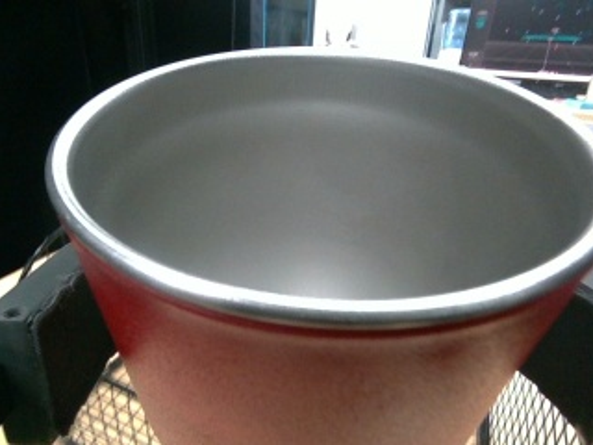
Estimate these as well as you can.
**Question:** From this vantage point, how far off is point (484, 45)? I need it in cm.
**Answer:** 172.3

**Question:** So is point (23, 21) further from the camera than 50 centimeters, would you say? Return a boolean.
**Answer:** true

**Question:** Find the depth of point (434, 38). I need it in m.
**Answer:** 4.530

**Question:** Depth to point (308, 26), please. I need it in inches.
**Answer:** 72.8

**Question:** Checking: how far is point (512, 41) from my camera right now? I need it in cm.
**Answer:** 168.2

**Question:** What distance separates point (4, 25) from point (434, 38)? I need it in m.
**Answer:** 4.465

